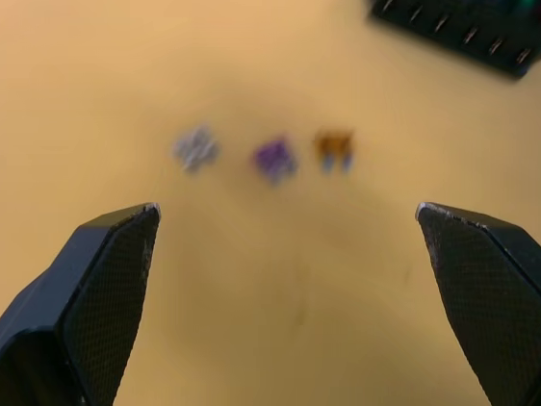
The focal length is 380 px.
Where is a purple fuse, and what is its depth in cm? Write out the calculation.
Location: (275, 162)
Edge pixels: (265, 143), (285, 175)
Apparent span = √((285 - 265)² + (175 - 143)²) = 38 px
Real span ≈ 2.0 cm
Distance = focal length · real span / apparent span = 380 · 2.0 / 38 = 20.0 cm
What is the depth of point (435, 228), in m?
0.094
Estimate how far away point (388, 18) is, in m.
0.225
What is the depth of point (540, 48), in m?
0.208
